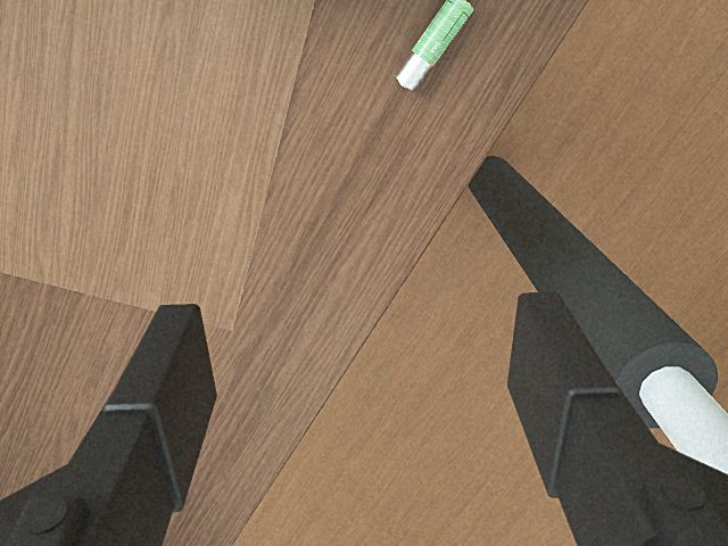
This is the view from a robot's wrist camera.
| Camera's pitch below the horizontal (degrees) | 66 degrees |
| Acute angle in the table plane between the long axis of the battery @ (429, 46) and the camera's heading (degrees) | 38 degrees |
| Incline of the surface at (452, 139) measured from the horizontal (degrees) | 0 degrees |
